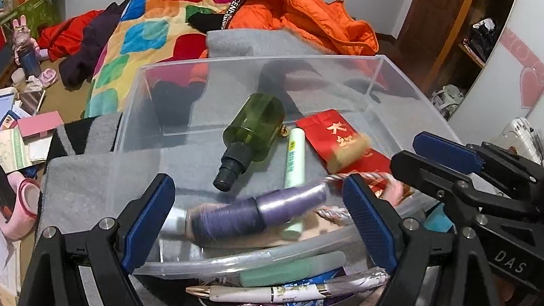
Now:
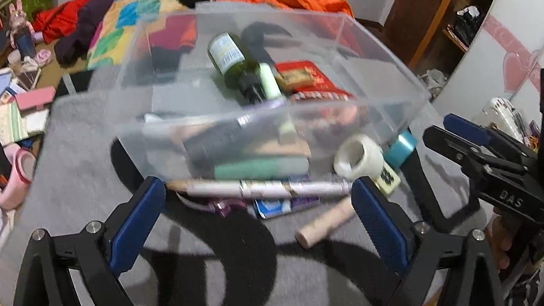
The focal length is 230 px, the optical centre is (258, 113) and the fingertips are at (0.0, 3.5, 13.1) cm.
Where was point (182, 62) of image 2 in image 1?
[193, 113]
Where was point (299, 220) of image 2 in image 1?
out of view
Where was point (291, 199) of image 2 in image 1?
[325, 299]
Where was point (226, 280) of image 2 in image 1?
out of view
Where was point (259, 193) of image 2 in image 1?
[291, 298]
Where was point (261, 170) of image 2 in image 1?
[294, 273]
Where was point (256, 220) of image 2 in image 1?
out of view
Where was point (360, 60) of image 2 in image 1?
[392, 101]
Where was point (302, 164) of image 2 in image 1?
[338, 259]
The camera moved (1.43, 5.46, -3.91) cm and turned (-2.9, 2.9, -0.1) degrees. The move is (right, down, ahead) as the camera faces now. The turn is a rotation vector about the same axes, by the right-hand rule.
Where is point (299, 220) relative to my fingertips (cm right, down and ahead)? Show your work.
Match in image 1: out of view, so can't triangulate
Estimated depth ≈ 15.8 cm
Right of the camera ≈ 3.0 cm
Down from the camera ≈ 8.1 cm
Offset = (right, down, depth) − fingertips = (3.0, 8.1, 15.8) − (0.0, 3.5, 13.1) = (3.0, 4.6, 2.7) cm
Would closing now pinch that exact spot? no
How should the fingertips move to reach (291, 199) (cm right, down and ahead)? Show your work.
Match in image 1: (325, 299)
Lens distortion: too large to triangulate
Estimated depth ≈ 16.1 cm
Right of the camera ≈ 2.5 cm
Down from the camera ≈ 6.4 cm
Offset = (right, down, depth) − fingertips = (2.5, 6.4, 16.1) − (0.0, 3.5, 13.1) = (2.5, 2.9, 3.0) cm
Would closing now pinch that exact spot? no
